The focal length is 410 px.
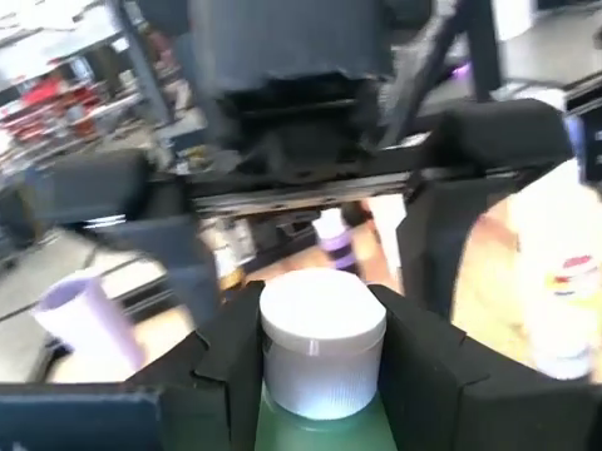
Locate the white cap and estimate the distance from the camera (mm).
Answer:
(284, 357), 83 mm

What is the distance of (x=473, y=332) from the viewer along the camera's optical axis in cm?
38.2

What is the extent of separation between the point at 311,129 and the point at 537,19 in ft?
14.607

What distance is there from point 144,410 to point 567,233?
30.2cm

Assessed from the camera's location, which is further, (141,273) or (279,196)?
(141,273)

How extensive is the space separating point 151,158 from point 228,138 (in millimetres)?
31

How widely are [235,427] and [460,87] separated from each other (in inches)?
31.30

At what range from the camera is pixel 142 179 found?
0.137m

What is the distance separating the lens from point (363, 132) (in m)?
0.145

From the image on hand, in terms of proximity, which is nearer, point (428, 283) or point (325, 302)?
point (325, 302)

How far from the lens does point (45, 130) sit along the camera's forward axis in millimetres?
4723

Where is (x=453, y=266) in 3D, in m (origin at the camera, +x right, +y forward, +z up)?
(0.054, 0.147, -0.015)

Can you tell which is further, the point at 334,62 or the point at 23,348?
the point at 23,348

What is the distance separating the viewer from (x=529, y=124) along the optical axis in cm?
14.1

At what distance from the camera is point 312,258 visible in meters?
0.572

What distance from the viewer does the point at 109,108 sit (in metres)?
4.967

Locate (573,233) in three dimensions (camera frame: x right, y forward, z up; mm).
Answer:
(177, 271, -5)

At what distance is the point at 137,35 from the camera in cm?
95.4
